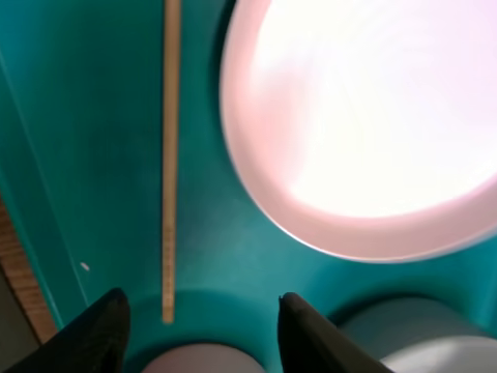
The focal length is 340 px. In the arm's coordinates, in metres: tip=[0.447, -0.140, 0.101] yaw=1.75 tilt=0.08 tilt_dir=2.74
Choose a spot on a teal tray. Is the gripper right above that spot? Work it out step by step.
Teal tray: pixel (55, 65)
Going straight down, the gripper lands at: (196, 183)
Error right in the picture ≈ -0.064 m
Error up in the picture ≈ 0.060 m
Picture right, in the arm's axes = (cos(yaw), sin(yaw)) = (cos(1.75), sin(1.75)) = (-0.178, 0.984)
Picture up, in the arm's axes = (-sin(yaw), cos(yaw)) = (-0.984, -0.178)
Move = error right * picture right + error up * picture up = -0.064 * (-0.178, 0.984) + 0.060 * (-0.984, -0.178) = (-0.048, -0.074) m
Goal = tip + move = (0.447, -0.140) + (-0.048, -0.074) = (0.399, -0.214) m
Length of the move = sqrt((-0.048)^2 + (-0.074)^2) = 0.088 m
Lined up (within 0.02 m)? 0.088 >= 0.02, so no
